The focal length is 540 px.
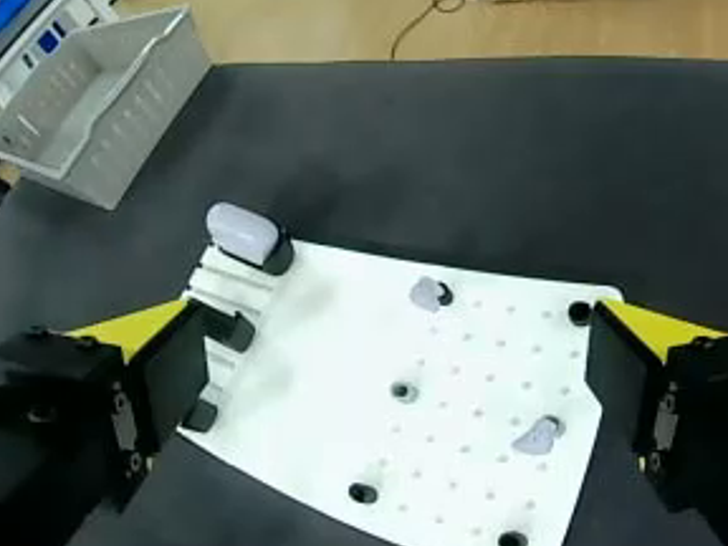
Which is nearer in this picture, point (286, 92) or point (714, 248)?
point (714, 248)

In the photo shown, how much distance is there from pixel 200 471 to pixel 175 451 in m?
0.027

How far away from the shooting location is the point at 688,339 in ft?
0.266

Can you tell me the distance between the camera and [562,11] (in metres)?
1.405

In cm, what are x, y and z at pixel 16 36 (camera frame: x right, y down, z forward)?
(-104.0, -59.4, 121.1)

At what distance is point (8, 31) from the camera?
4.250 feet

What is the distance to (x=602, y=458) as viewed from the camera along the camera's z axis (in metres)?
0.230

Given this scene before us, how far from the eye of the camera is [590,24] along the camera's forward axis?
4.386 feet

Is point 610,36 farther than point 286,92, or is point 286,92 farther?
point 610,36

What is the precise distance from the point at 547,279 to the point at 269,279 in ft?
0.605

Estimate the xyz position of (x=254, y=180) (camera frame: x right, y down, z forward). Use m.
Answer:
(-0.093, -0.075, 0.441)

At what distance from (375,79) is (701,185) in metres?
0.283

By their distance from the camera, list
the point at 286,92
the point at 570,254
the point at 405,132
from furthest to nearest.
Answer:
the point at 286,92 → the point at 405,132 → the point at 570,254

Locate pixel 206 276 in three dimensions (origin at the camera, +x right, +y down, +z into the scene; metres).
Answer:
(-0.119, 0.007, 0.397)

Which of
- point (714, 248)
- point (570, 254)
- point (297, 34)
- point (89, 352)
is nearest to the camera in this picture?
point (89, 352)

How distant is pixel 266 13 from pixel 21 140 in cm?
178.6

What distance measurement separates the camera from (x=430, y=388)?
283 mm

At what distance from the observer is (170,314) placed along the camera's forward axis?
0.102 m

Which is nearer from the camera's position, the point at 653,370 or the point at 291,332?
the point at 653,370

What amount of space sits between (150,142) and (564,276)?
0.443 metres

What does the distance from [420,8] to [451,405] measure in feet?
5.741

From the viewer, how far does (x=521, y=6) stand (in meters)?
1.493

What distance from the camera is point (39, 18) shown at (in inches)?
48.56
